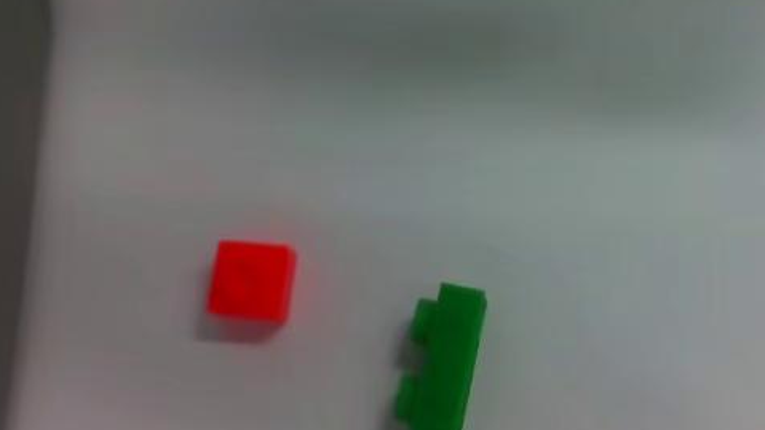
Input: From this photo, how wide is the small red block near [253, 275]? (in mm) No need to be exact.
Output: 17
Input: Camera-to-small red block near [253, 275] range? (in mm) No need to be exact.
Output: 213
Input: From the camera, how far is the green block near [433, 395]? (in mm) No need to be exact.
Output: 201
